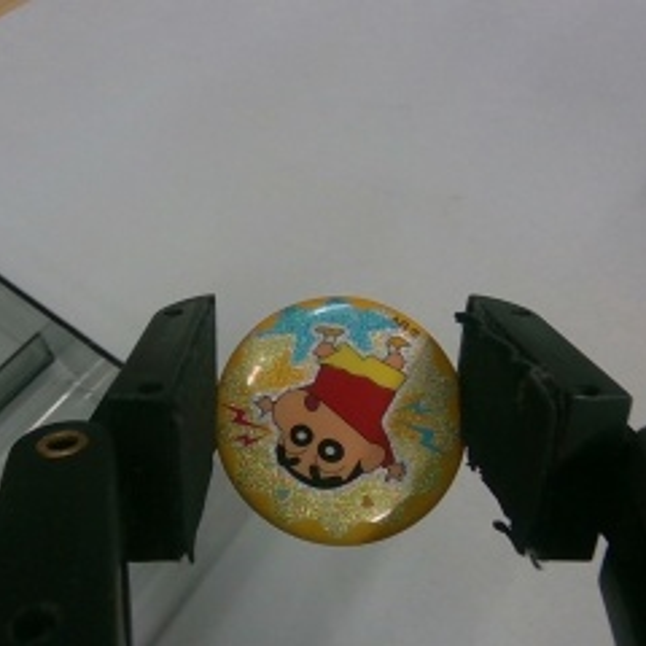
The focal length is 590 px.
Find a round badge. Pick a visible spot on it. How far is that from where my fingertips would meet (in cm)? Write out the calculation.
Where the fingertips would meet: at (335, 362), depth: about 11.4 cm
Round badge: at (337, 391), depth: about 9.0 cm
Forward = object depth - fingertip depth = 9.0 - 11.4 = -2.4 cm
Right of the fingertips: about -0.2 cm
Down from the fingertips: about 0.3 cm
Total distance = sqrt(forward^2 + right^2 + down^2) = sqrt((-2.4)^2 + (-0.2)^2 + 0.3^2) = 2.4 cm
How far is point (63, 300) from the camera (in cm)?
21.3
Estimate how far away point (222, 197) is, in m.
0.241
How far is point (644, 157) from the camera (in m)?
0.265
